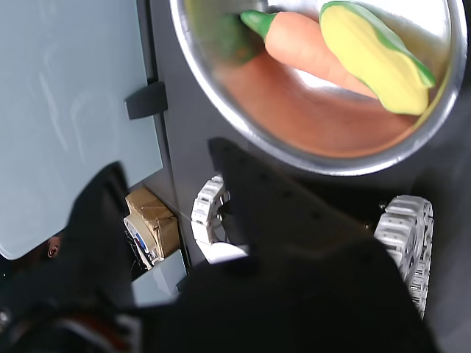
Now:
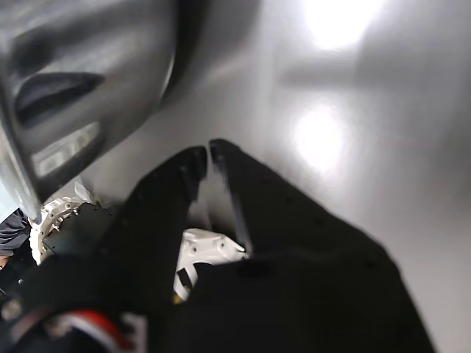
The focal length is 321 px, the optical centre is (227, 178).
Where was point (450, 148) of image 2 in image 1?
out of view
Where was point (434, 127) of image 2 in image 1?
out of view
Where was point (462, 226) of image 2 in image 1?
out of view
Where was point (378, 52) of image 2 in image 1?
out of view
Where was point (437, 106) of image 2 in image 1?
out of view
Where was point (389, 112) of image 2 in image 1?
out of view
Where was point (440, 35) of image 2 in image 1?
out of view
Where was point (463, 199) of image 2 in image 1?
out of view
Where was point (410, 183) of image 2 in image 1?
out of view
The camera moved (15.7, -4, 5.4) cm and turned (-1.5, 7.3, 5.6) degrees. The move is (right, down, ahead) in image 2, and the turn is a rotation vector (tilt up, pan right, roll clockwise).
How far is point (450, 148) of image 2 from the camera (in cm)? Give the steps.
Same point in image 1: out of view, so can't triangulate
Depth ≈ 10.2 cm
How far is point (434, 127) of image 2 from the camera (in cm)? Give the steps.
Same point in image 1: out of view, so can't triangulate
Depth ≈ 10.3 cm
